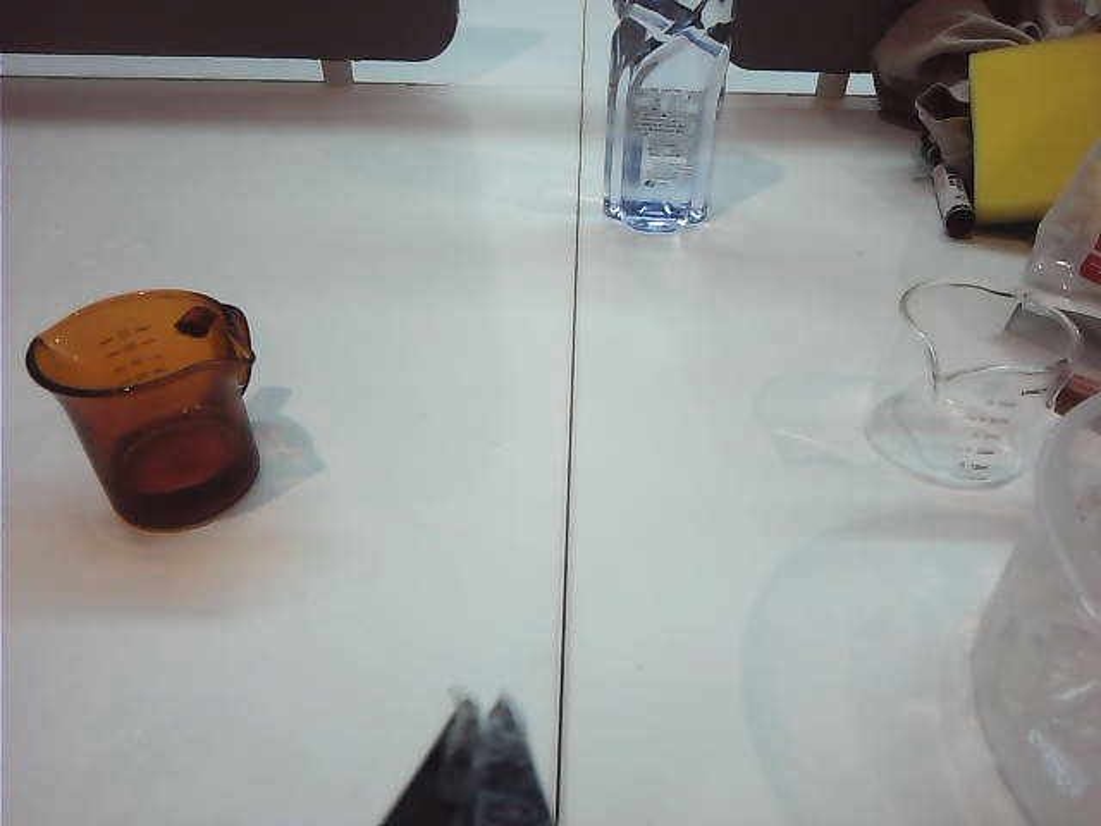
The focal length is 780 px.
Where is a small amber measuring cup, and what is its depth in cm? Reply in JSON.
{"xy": [193, 460], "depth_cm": 25.4}
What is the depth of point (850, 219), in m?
0.466
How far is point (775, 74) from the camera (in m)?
0.679
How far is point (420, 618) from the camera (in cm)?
24.0
